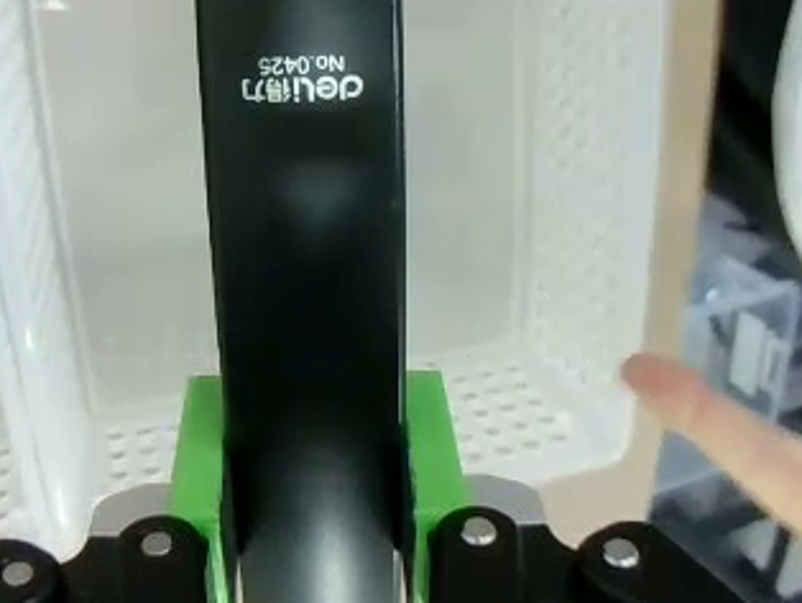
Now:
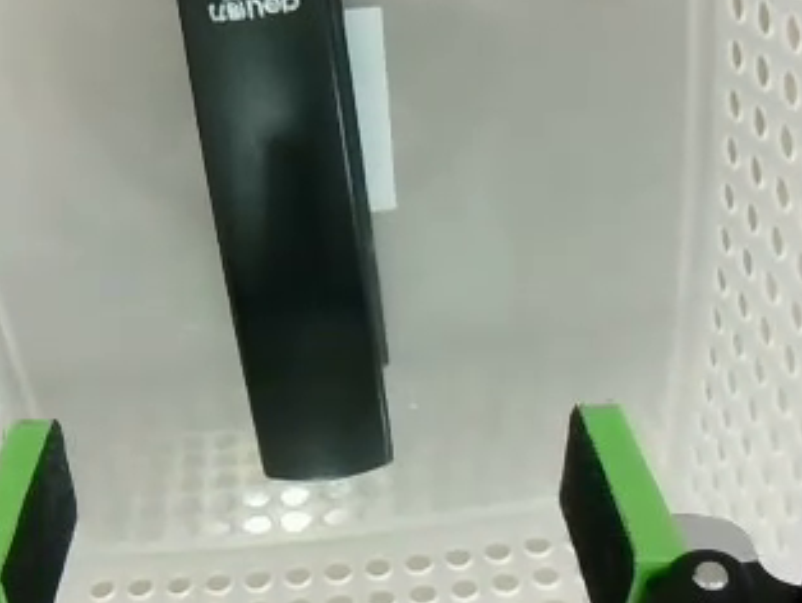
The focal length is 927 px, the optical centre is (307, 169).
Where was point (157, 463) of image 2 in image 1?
[160, 327]
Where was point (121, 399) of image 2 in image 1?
[141, 275]
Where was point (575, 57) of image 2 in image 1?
[449, 37]
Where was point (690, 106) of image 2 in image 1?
[519, 71]
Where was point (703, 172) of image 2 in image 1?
[528, 114]
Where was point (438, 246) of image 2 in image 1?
hidden
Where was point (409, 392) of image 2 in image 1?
hidden
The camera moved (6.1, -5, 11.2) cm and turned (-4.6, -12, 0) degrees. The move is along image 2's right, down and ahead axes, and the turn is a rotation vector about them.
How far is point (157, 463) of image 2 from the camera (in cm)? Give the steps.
In image 1: (160, 327)
Lens distortion: too large to triangulate
Estimated depth ≈ 25.0 cm
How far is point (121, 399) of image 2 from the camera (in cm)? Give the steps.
In image 1: (141, 275)
Lens distortion: too large to triangulate
Estimated depth ≈ 24.1 cm
